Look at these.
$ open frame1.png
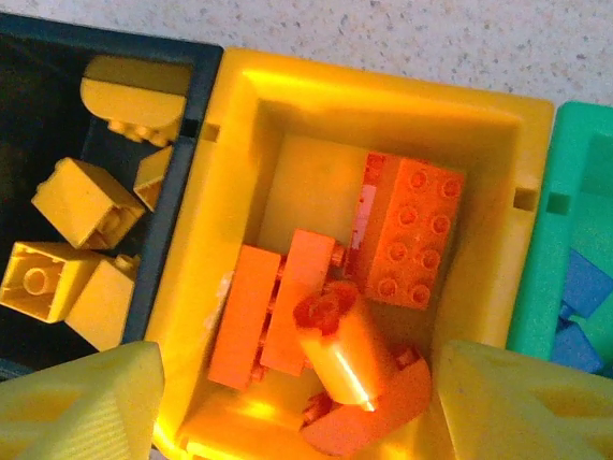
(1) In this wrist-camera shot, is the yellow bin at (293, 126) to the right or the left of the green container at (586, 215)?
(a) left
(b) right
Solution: (a)
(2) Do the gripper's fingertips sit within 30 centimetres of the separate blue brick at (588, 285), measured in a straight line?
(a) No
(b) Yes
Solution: (b)
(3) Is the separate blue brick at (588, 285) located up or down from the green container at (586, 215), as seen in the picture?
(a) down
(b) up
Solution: (a)
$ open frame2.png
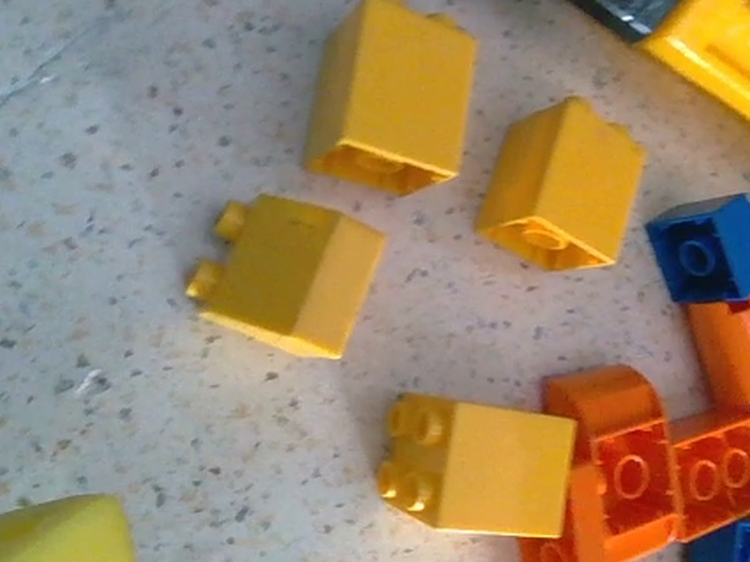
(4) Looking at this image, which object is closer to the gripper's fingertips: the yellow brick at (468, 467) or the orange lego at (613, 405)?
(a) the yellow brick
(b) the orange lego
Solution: (a)
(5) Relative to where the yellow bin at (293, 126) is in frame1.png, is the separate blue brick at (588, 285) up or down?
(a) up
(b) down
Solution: (b)
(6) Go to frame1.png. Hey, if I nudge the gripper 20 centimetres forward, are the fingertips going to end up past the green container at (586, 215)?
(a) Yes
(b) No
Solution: (a)
